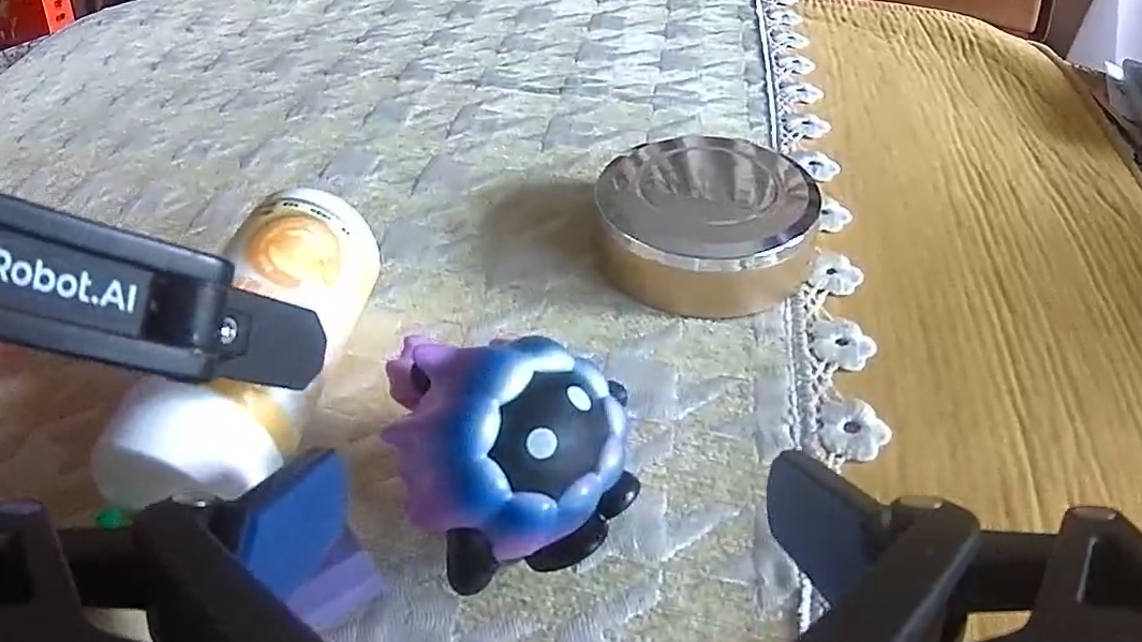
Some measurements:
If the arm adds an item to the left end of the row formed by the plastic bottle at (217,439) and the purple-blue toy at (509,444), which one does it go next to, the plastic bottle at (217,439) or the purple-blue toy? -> the plastic bottle
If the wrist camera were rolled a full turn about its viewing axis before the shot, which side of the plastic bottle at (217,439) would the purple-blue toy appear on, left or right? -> right
